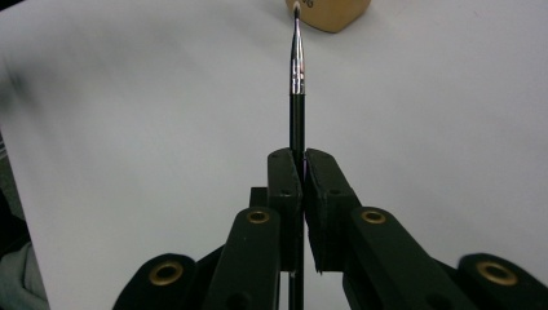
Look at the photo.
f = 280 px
(1) distance camera the spot at (398, 156)
(A) 443 millimeters
(B) 661 millimeters
(C) 199 millimeters
(D) 297 millimeters
Solution: C
(2) Depth to the thin brush at (297, 83), please.
(A) 89 millimeters
(B) 50 millimeters
(C) 29 millimeters
Solution: A
(3) How much farther away does the spot at (153, 131) sit than the spot at (114, 265)?
(A) 52 millimeters
(B) 110 millimeters
Solution: A
(4) How far does the camera sit from the spot at (60, 140)?
(A) 165 millimeters
(B) 249 millimeters
(C) 109 millimeters
Solution: B
(5) distance from camera to the spot at (230, 147)?
(A) 108 millimeters
(B) 221 millimeters
Solution: B
